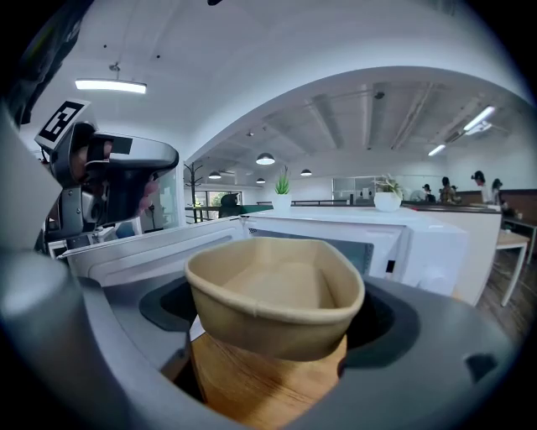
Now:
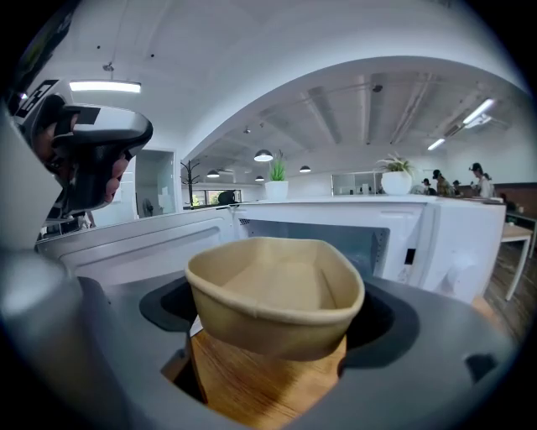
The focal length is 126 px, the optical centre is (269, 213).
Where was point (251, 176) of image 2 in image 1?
[252, 178]
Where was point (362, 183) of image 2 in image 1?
[363, 187]
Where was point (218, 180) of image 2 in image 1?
[220, 181]
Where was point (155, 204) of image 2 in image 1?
[157, 204]
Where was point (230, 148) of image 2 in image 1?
[232, 150]
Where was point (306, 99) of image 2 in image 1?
[309, 104]
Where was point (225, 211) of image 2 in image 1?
[236, 221]
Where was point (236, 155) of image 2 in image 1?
[238, 157]
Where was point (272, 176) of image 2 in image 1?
[277, 189]
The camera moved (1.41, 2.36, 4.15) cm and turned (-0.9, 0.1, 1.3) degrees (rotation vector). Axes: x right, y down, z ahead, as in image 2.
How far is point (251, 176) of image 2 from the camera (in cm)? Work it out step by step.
Same point in image 1: (252, 178)
Lens distortion: small
Without the rotation = (252, 178) rotated by (0.9, -0.1, -1.3) degrees = (251, 176)
Disparity in x = 251 - 251 = 0 px, too small to triangulate
Depth by eye ≈ 673.9 cm
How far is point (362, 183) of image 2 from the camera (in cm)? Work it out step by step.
Same point in image 1: (363, 187)
Lens distortion: too large to triangulate
Depth by eye ≈ 566.8 cm
